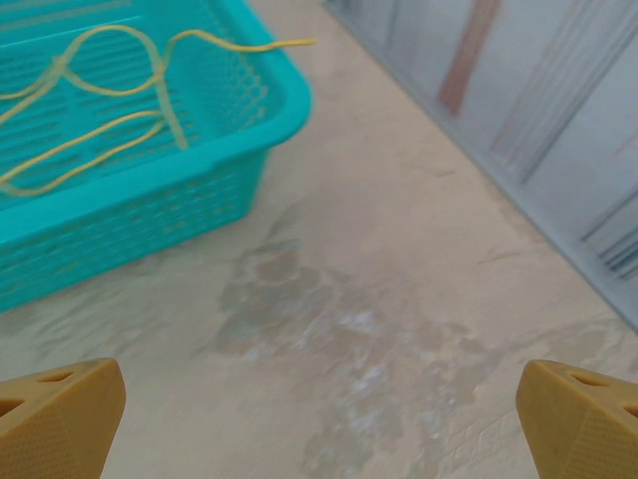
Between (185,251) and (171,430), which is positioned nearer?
(171,430)

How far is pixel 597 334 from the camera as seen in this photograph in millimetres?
248

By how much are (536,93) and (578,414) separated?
1.069 feet

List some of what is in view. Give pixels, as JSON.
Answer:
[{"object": "pale yellow cable", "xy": [116, 93]}]

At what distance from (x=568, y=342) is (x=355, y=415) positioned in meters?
0.143

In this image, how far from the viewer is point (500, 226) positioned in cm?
29.0

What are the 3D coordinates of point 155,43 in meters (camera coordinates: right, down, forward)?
(-0.158, -0.189, 0.381)

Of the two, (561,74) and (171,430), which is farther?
(561,74)

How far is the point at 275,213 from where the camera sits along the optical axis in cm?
28.7

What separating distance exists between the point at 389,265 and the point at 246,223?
105 millimetres

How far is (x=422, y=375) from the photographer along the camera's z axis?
23.0 centimetres

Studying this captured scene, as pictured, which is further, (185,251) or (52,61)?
(52,61)

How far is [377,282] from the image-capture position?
26.1cm

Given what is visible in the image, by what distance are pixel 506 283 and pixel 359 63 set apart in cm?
25.4

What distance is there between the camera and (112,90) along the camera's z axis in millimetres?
341

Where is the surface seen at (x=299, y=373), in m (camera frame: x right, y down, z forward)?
(-0.010, 0.079, 0.227)

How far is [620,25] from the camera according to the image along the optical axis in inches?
10.18

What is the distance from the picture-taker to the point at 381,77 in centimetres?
37.9
